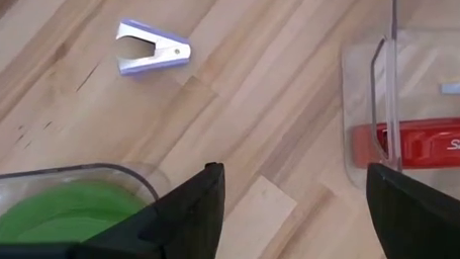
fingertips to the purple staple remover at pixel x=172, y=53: 18 cm
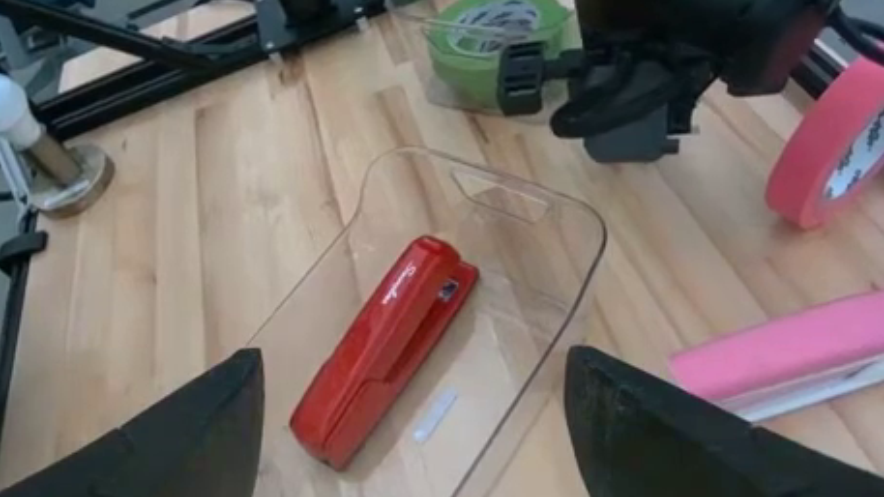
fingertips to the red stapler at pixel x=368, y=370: 31 cm
